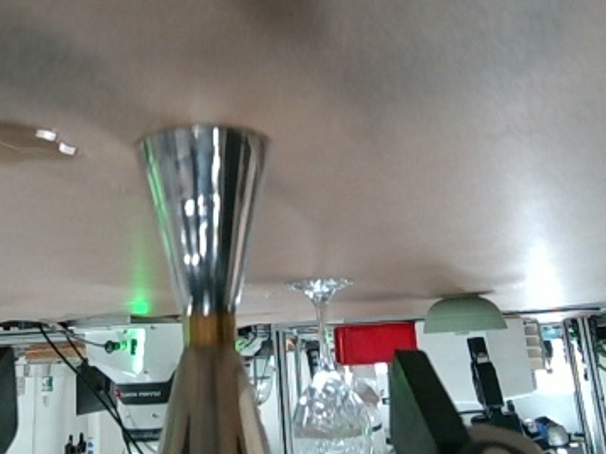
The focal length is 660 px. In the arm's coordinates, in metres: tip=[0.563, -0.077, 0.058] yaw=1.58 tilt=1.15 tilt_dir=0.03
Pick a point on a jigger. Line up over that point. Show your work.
Jigger: at (202, 287)
Going straight down, the gripper lands at: (202, 389)
Error right in the picture ≈ 0.001 m
Error up in the picture ≈ -0.005 m, ignoring height (the point only appears above the landing spot because of the viewpoint)
Picture right, in the arm's axes = (cos(yaw), sin(yaw)) = (cos(1.58), sin(1.58)) = (-0.009, 1.000)
Picture up, in the arm's axes = (-sin(yaw), cos(yaw)) = (-1.000, -0.009)
Move = error right * picture right + error up * picture up = 0.001 * (-0.009, 1.000) + (-0.005) * (-1.000, -0.009) = (0.005, 0.001) m
Goal = tip + move = (0.563, -0.077) + (0.005, 0.001) = (0.568, -0.076) m
Length of the move = sqrt(0.005^2 + 0.001^2) = 0.005 m
Lined up before moving (within 0.02 m)? 0.005 < 0.02, so yes
